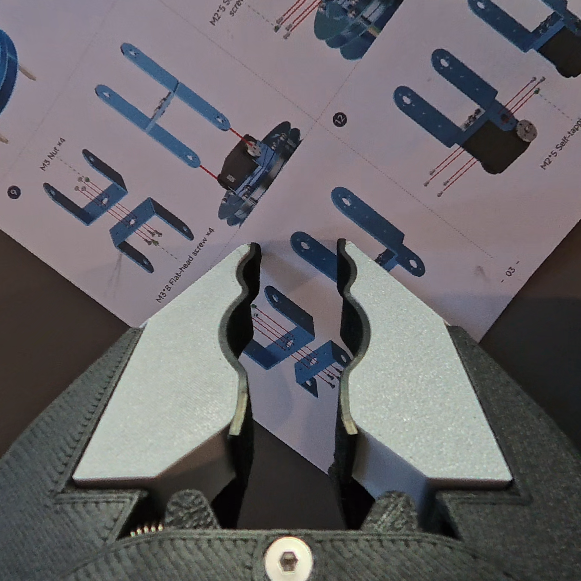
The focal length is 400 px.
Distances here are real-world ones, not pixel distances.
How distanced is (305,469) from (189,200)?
11.3 cm

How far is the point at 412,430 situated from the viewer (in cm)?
7.0

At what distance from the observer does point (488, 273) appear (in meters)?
0.151

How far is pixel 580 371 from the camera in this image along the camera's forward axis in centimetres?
15.1

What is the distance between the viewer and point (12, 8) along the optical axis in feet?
0.497

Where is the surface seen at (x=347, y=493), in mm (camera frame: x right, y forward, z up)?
(23, 156, -78)

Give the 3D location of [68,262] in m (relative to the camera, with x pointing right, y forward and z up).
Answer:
(-0.084, 0.156, 0.011)

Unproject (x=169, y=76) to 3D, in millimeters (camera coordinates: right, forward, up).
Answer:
(-45, 151, 81)

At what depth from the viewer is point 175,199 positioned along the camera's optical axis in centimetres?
15.4

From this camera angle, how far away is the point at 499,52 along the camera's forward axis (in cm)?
14.5

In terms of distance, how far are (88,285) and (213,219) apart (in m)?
0.054

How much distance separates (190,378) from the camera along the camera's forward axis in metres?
0.082

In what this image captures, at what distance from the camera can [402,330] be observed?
93 millimetres

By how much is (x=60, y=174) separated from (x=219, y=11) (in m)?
0.085

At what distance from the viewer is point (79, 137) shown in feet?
0.503
